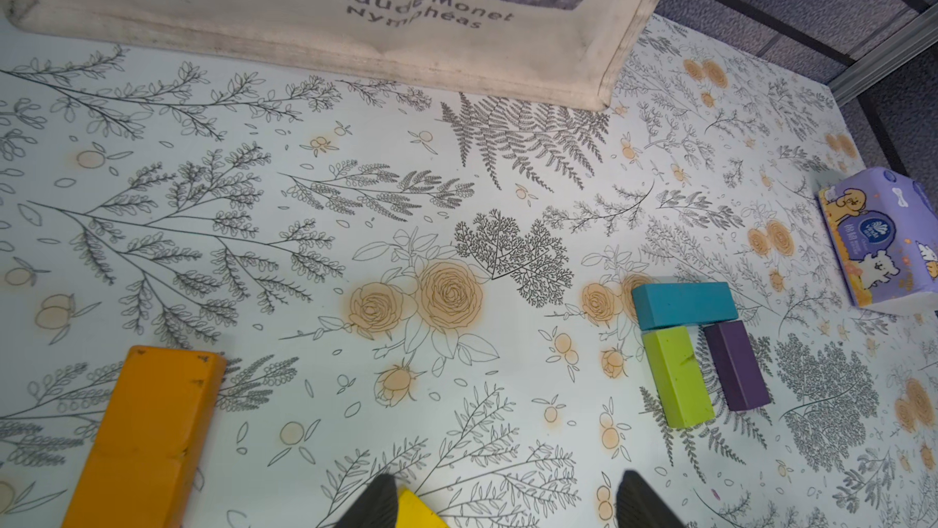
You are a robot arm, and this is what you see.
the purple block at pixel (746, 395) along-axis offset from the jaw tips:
12.9 centimetres
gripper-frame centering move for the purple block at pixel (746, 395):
right by 17.6 centimetres, down by 8.7 centimetres
